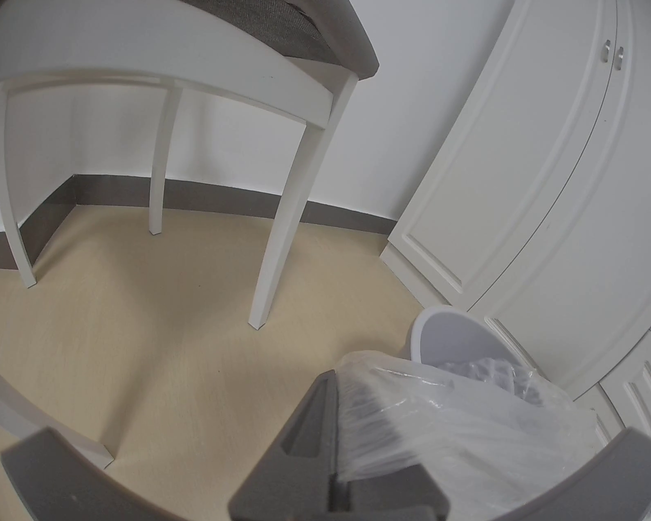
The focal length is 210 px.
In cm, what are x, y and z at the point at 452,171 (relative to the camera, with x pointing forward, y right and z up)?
(57.2, 39.8, 28.5)

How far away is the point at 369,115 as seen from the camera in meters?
0.655

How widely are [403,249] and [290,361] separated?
0.563 meters

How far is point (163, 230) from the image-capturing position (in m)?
0.480

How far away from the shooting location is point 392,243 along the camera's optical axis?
2.568 ft

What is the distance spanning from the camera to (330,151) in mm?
704

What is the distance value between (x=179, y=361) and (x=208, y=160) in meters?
0.536

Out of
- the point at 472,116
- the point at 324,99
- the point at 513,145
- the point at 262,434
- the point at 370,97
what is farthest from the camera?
the point at 370,97

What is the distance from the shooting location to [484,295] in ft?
1.647

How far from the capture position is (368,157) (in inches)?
30.70

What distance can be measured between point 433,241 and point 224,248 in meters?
0.630

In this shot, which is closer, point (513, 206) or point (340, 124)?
point (513, 206)

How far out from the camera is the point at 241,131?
535 mm

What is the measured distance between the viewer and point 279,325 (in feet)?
1.359

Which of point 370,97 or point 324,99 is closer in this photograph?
point 324,99

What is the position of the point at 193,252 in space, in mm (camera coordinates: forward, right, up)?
(471, -322, 21)

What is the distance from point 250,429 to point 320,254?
1.725 ft

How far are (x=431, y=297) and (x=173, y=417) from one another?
0.727m

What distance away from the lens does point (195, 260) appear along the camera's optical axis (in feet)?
1.480

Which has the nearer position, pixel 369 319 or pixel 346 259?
pixel 369 319

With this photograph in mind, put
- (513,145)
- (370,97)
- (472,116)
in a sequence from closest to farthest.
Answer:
(513,145), (472,116), (370,97)

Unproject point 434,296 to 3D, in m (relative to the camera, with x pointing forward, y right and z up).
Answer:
(0.645, 0.363, -0.120)

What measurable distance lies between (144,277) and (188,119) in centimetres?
41.8
